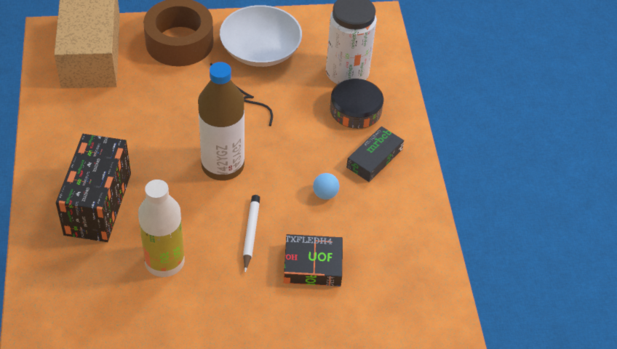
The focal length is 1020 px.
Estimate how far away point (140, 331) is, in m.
1.386
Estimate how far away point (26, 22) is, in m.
1.750
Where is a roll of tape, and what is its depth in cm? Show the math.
Position in the image: (178, 46)
Edge pixels: (144, 33), (212, 33)
Apparent size = 212 − 144 = 68 px
Real size ≈ 11.2 cm
Distance from the camera = focal length × real size / apparent size = 1020 × 11.2 / 68 = 168.0 cm
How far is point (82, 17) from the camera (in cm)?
165.3
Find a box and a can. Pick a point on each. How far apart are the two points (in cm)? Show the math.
Box: at (87, 43), depth ≈ 161.7 cm
Can: at (356, 103), depth ≈ 162.2 cm
Offset in the image plane ≈ 43.8 cm
Depth offset = 162.2 − 161.7 = 0.5 cm
Straight-line distance = √(offset in the image plane² + depth offset²) = √(43.8² + 0.5²) = 43.8 cm
